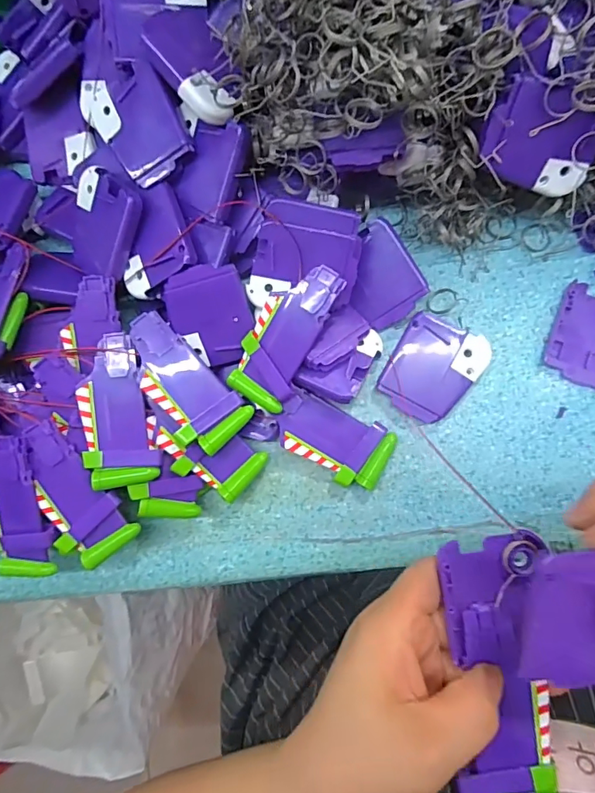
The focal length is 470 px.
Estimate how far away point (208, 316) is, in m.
0.283
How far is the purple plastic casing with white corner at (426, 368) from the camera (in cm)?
29.3
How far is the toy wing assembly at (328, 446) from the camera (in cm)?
29.5
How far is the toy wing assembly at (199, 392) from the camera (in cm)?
28.3
